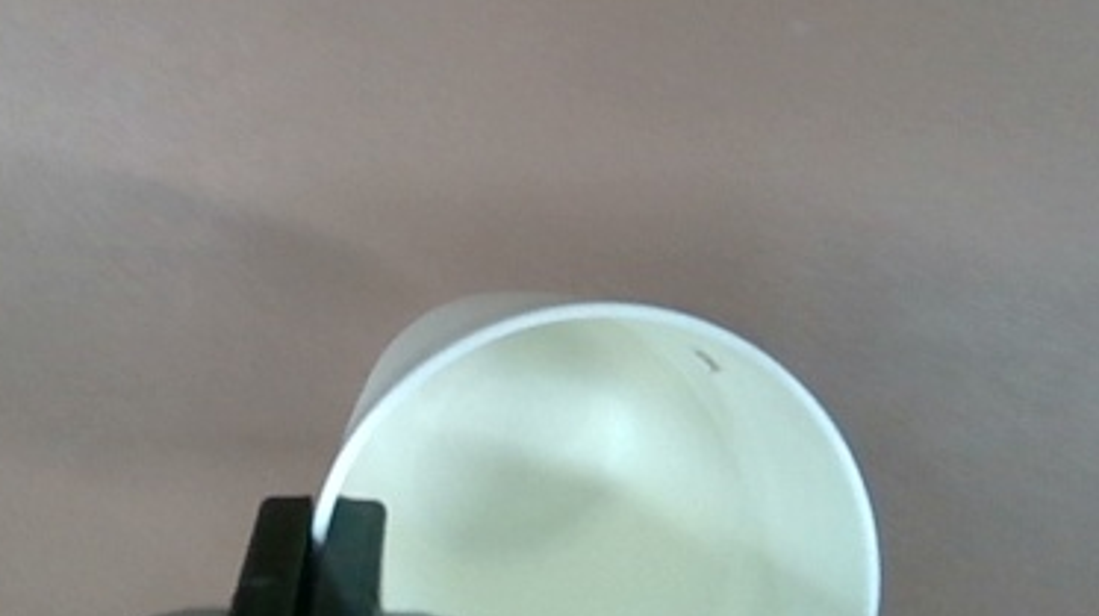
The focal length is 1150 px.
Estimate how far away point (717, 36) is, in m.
0.301
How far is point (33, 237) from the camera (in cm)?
29.7
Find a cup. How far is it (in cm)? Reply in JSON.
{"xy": [629, 529], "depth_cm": 20.9}
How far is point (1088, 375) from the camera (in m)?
0.300
